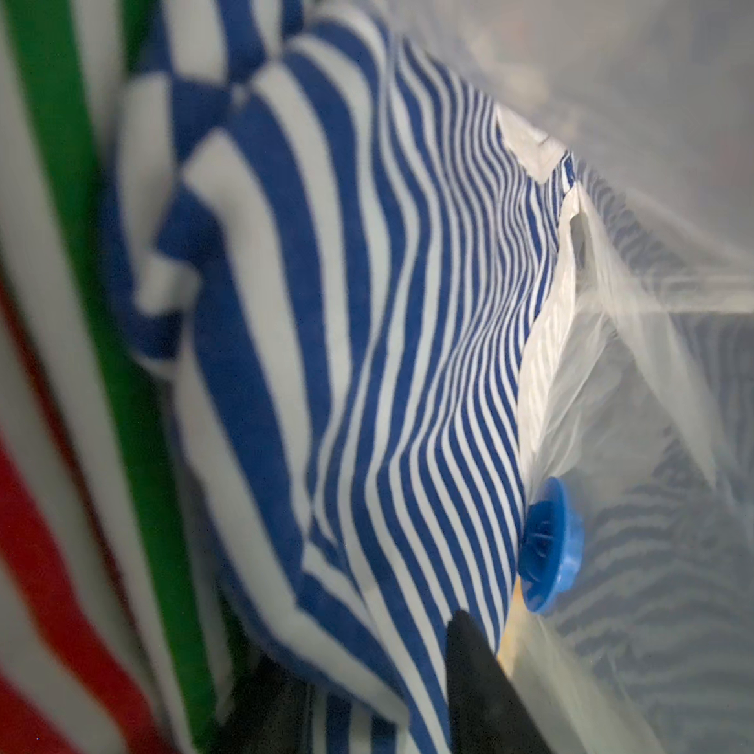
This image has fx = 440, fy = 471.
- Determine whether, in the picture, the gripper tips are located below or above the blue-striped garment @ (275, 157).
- Below
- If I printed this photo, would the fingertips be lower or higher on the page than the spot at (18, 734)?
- Higher
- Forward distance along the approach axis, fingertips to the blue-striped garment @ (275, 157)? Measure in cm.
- 0.6 cm
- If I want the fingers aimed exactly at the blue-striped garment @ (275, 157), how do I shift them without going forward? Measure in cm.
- Left by 1.4 cm / up by 8.7 cm
